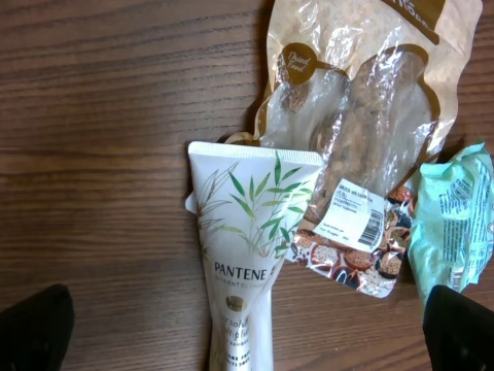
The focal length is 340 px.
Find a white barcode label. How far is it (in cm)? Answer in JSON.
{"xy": [350, 226], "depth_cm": 21.8}
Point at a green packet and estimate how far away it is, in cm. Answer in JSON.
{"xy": [451, 248], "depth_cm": 24.0}
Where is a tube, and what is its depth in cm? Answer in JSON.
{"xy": [254, 181], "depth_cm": 20.0}
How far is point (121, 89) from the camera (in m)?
0.200
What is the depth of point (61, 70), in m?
0.191
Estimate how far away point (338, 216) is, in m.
0.214
